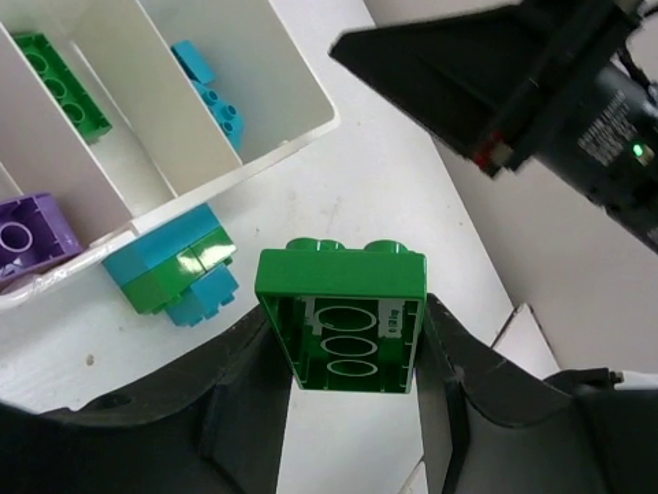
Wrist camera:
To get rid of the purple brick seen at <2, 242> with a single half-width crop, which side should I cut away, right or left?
left

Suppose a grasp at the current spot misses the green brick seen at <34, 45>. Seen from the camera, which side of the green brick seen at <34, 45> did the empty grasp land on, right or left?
right

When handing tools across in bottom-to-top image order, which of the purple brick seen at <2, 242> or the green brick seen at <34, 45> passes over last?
the green brick

